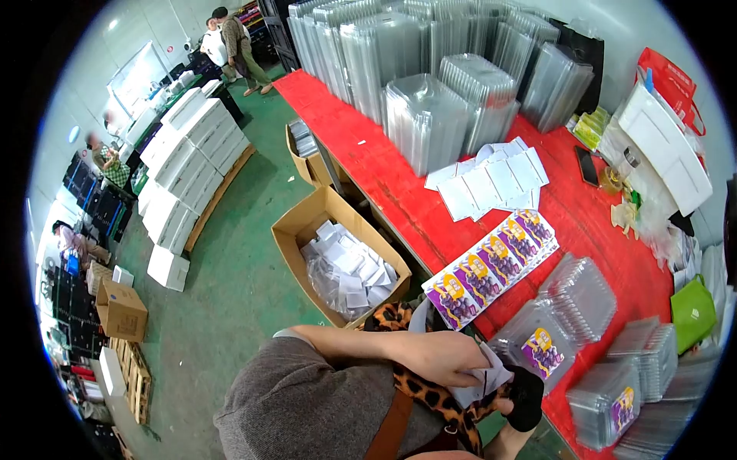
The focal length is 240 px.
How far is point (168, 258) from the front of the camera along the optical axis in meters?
1.41

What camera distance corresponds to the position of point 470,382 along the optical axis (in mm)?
262

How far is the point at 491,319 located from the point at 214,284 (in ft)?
6.39

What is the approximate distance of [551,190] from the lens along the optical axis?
1.808 feet

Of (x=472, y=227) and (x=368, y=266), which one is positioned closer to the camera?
(x=472, y=227)

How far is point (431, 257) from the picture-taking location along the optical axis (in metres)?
0.50

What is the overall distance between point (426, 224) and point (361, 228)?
0.68 metres

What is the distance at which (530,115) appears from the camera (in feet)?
2.09

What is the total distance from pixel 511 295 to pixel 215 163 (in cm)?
232.9

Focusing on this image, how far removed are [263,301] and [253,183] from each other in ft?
3.63

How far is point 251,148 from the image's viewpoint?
205.6cm

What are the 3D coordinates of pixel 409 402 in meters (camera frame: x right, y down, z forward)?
(0.028, 0.194, 0.217)

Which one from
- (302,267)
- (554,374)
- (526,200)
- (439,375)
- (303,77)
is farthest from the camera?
(302,267)

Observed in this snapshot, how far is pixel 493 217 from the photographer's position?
0.53 m

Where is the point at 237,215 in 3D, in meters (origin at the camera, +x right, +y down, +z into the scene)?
(-1.289, -0.153, 1.765)

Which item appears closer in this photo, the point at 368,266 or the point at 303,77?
the point at 303,77

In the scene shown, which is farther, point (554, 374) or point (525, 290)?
point (525, 290)

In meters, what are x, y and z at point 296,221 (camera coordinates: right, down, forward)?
(-0.474, -0.058, 1.210)

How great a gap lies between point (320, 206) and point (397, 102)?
954 millimetres

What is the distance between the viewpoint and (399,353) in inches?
10.65

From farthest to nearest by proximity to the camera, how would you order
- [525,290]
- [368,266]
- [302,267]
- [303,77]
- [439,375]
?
[368,266] > [302,267] > [303,77] > [525,290] > [439,375]

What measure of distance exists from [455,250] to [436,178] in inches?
7.66

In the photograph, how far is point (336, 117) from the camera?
724 mm
